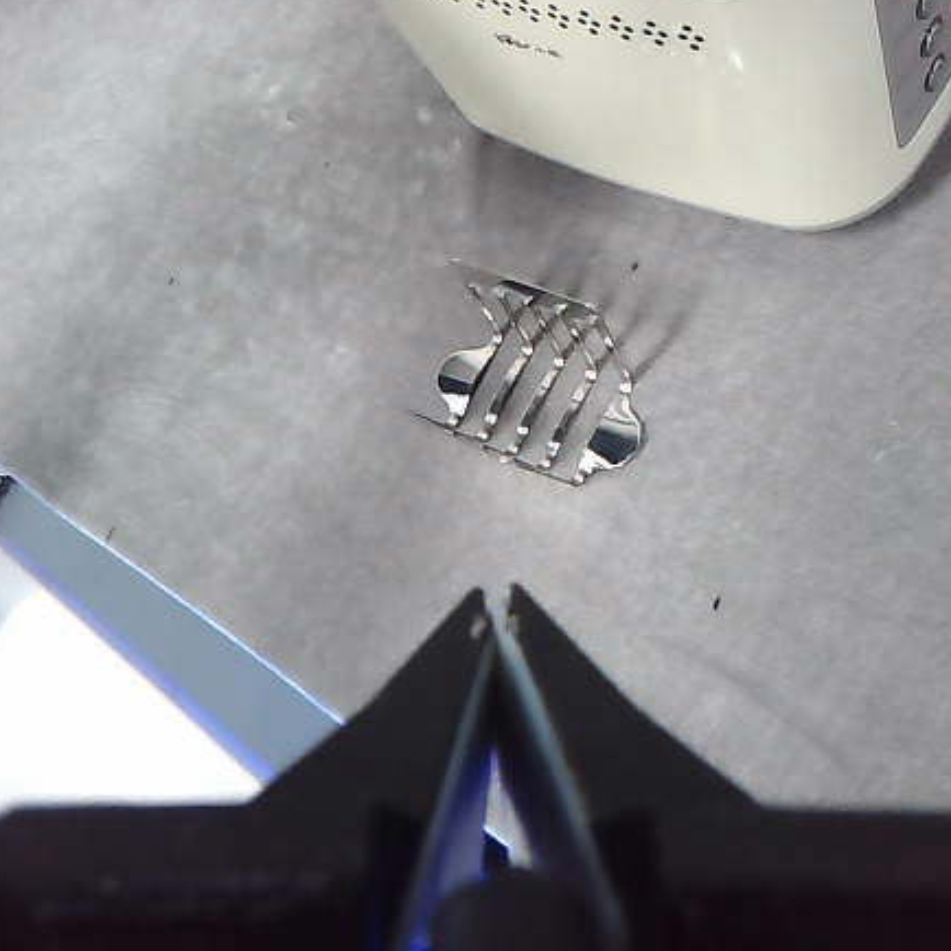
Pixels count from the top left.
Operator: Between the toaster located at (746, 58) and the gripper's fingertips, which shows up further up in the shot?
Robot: In the shot, the toaster located at (746, 58) appears further up.
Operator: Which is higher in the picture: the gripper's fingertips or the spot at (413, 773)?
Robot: In the picture, the gripper's fingertips appear higher than the spot at (413, 773).
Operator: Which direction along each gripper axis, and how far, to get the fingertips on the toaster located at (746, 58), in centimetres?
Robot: You'd move 8.0 centimetres to the right, 6.6 centimetres up and 23.8 centimetres forward.
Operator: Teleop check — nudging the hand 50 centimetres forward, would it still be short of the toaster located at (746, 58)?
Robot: no
